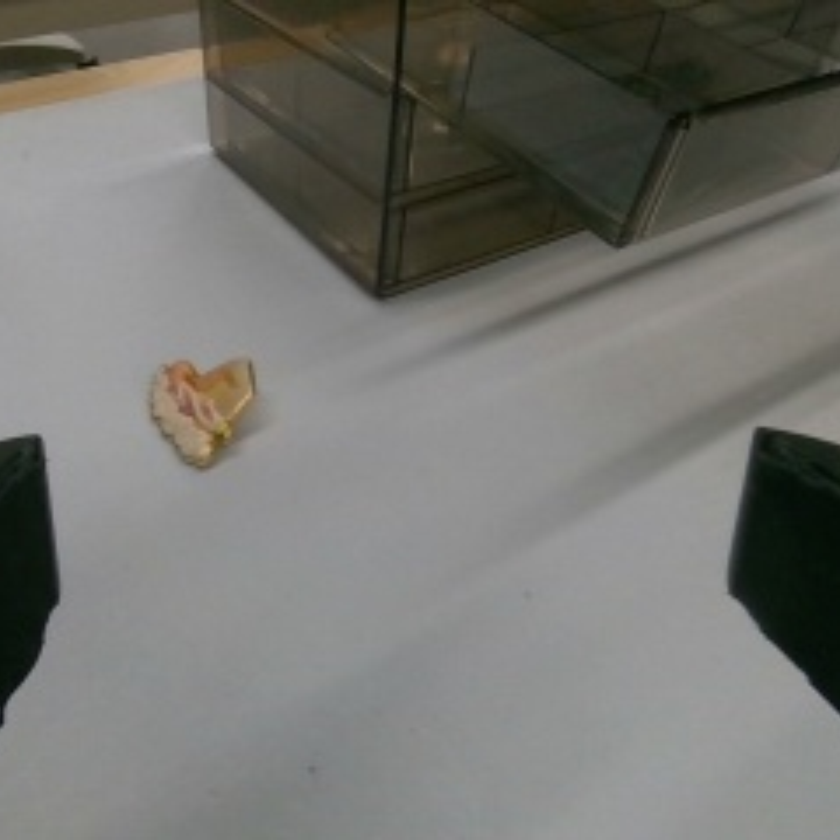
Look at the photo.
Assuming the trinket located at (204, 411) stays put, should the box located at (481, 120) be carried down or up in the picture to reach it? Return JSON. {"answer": "down"}
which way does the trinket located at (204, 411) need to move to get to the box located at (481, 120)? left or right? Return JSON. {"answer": "right"}
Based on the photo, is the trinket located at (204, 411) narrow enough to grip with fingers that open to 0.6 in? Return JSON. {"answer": false}
